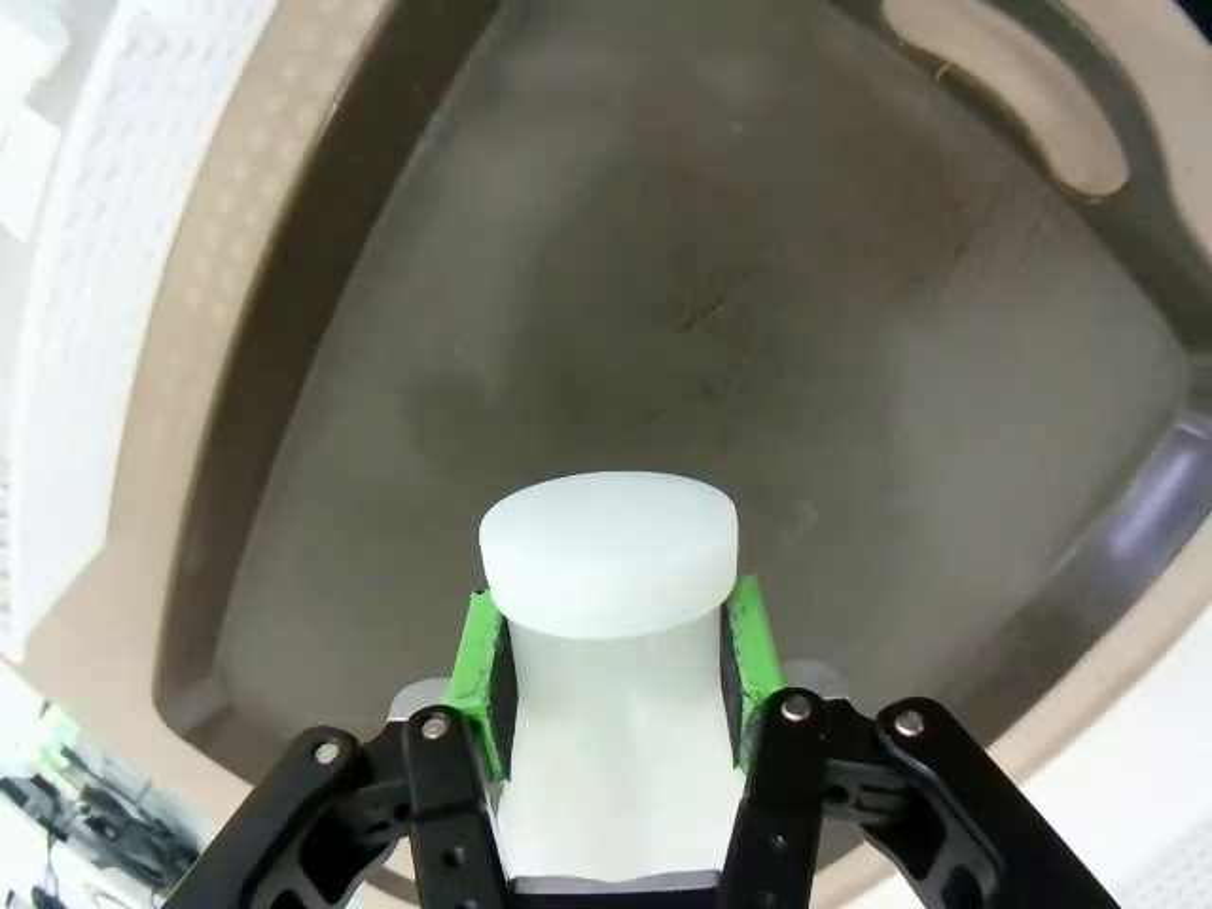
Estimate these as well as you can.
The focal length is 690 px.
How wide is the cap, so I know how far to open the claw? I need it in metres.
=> 0.050 meters
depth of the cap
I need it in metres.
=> 0.125 meters
